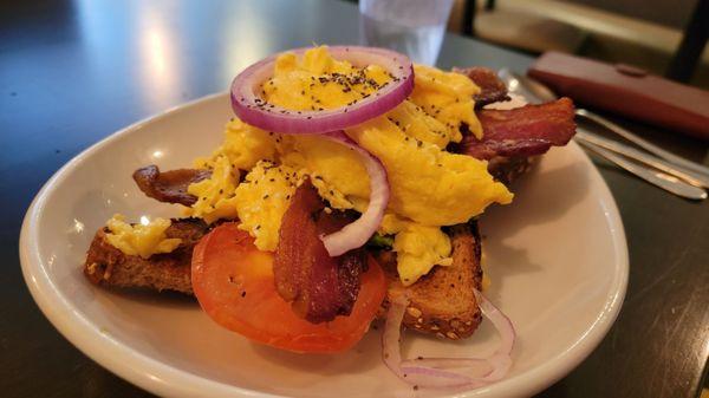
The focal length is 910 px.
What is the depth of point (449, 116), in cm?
39.3
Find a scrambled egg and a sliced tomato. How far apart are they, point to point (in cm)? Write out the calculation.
Scrambled egg: at (344, 171), depth ≈ 34.9 cm
Sliced tomato: at (262, 306), depth ≈ 33.2 cm
Gap across the image ≈ 5.8 cm
Depth gap = 34.9 - 33.2 = 1.7 cm
Distance = sqrt(gap across the image^2 + depth gap^2) = sqrt(5.8^2 + 1.7^2) = 6.0 cm
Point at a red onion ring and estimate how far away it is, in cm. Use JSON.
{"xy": [326, 117], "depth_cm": 34.5}
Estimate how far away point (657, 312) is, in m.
0.403
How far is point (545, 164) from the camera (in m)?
0.446
